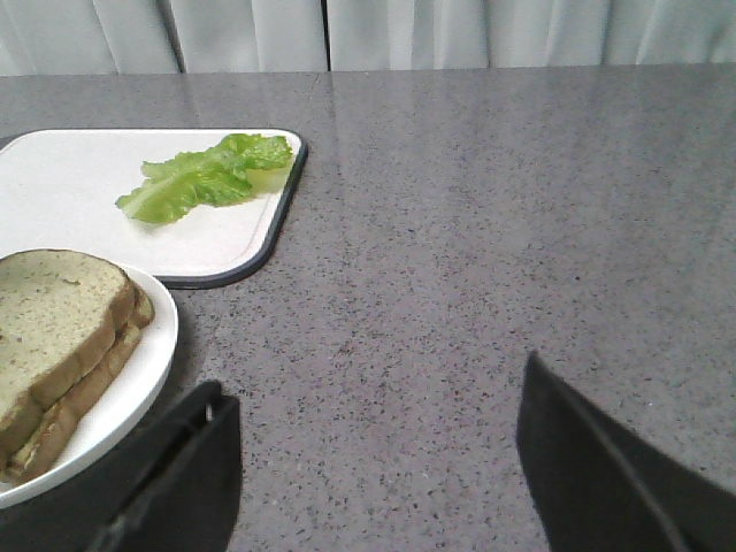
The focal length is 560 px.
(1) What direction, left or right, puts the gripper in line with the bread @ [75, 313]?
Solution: left
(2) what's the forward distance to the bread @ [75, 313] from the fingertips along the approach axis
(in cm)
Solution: 19 centimeters
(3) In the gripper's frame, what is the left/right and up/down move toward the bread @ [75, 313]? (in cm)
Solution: 17 centimeters left; 7 centimeters down
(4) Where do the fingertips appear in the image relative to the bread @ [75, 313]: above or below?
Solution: below
